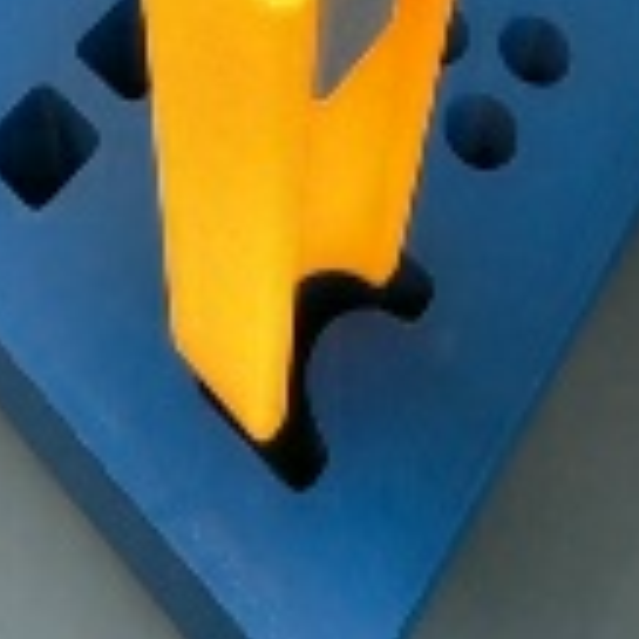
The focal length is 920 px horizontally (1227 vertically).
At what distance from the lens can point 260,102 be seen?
12.5 cm

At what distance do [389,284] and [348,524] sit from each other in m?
0.053

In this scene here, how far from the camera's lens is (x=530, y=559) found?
0.789 feet

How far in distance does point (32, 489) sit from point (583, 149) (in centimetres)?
15.3

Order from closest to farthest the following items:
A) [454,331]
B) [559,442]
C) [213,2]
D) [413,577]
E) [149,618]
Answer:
1. [213,2]
2. [413,577]
3. [454,331]
4. [149,618]
5. [559,442]

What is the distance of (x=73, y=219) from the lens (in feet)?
0.687

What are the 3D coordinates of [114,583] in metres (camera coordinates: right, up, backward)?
(-0.051, -0.049, -0.230)

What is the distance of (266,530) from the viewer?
0.186m

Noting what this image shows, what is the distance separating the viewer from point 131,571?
231mm

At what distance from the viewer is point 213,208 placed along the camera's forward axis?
0.493ft

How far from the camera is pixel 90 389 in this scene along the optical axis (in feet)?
0.637

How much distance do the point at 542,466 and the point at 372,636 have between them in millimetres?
86

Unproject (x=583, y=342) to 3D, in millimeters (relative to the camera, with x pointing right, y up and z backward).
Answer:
(73, -4, -265)

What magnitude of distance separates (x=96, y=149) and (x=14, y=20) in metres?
0.038

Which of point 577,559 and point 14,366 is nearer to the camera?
point 14,366

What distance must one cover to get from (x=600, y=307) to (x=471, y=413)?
8.6 cm

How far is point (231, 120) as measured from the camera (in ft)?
0.433

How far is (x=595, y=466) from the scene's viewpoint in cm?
25.1

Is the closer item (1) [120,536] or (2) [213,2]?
(2) [213,2]

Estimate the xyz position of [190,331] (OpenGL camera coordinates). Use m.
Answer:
(-0.026, -0.002, -0.185)

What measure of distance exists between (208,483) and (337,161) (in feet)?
0.183

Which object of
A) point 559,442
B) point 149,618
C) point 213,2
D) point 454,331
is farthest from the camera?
point 559,442

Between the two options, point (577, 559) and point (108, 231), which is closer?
point (108, 231)
